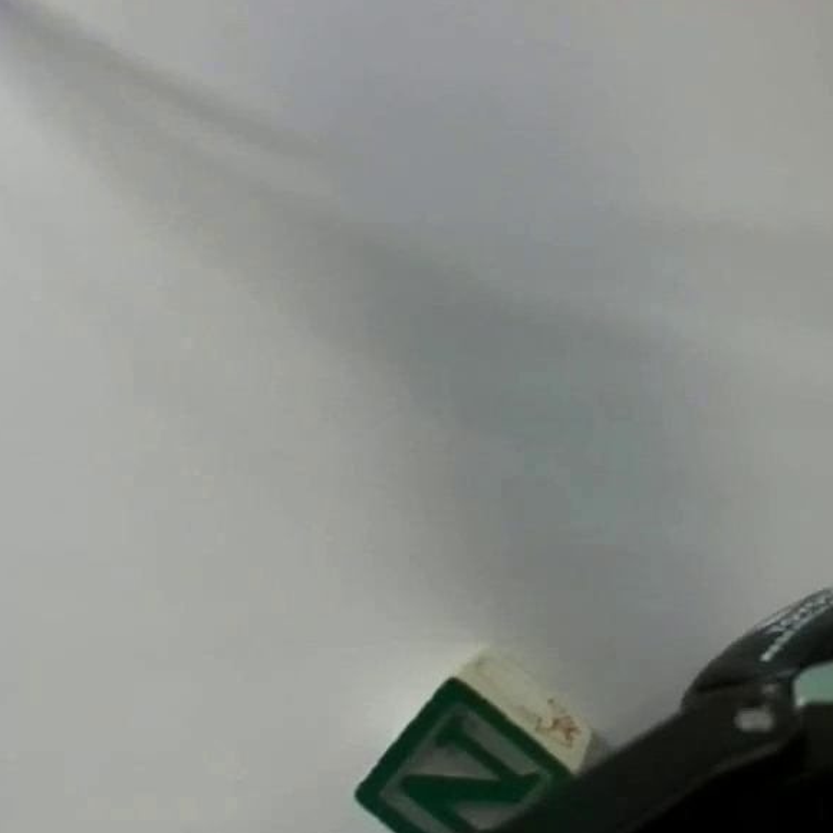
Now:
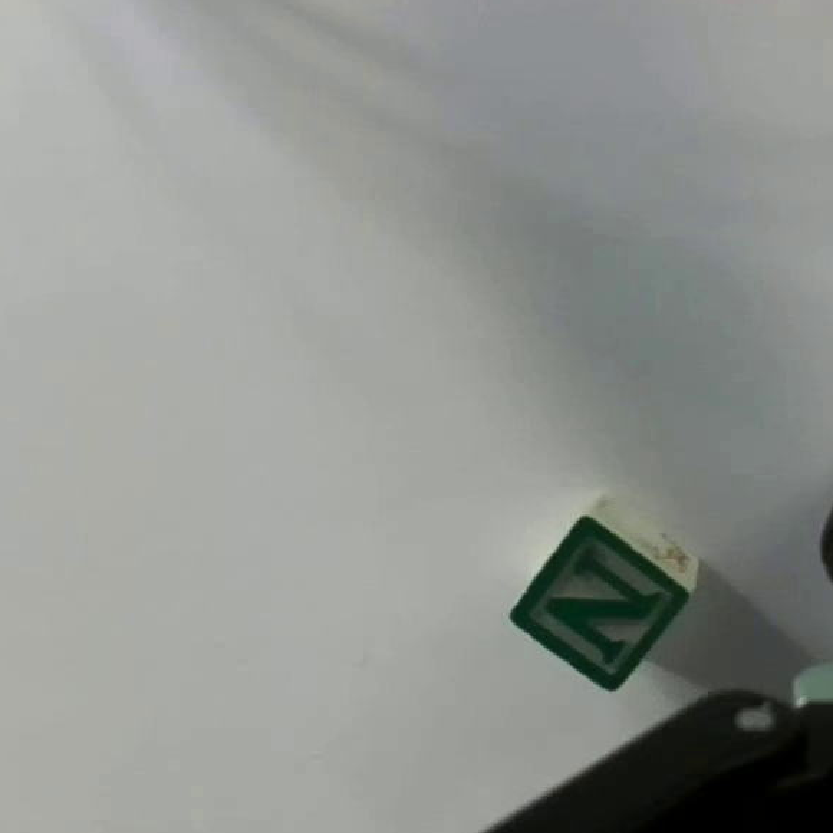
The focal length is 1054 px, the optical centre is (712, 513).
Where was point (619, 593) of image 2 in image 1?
[489, 771]
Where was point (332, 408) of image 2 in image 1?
[162, 534]
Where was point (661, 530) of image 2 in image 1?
[548, 696]
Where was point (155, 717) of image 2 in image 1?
out of view
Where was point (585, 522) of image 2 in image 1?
[453, 684]
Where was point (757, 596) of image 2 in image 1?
hidden
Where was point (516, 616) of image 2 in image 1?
[362, 795]
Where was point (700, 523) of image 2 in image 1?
[593, 688]
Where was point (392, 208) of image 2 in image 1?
[256, 310]
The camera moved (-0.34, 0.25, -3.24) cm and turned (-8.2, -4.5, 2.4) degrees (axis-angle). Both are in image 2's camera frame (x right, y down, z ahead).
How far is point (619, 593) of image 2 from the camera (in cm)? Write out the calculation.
Match in image 1: (489, 771)
Lens distortion: small
With the camera's turn undone = (489, 771) rotated by (8.2, 4.5, -2.4) degrees = (586, 620)
Disparity in x = 586 - 619 = -33 px
Pixels from centre = 586 - 712 = -126 px
Depth = (focal length * move right - pixels from centre * move ahead) / disparity = (1054 * (-0.34) - (-126) * (-3.24)) / (-33) = (-358.36 - 408.24) / (-33) = -766.6 / (-33) = 23.2 cm
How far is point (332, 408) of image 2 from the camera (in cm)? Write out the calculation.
Match in image 1: (162, 534)
Lens distortion: small
With the camera's turn undone = (162, 534) rotated by (8.2, 4.5, -2.4) degrees = (259, 405)
Disparity in x = 259 - 332 = -73 px
Pixels from centre = 259 - 712 = -453 px
Depth = (focal length * move right - pixels from centre * move ahead) / disparity = (1054 * (-0.34) - (-453) * (-3.24)) / (-73) = (-358.36 - 1467.72) / (-73) = -1826.08 / (-73) = 25.0 cm
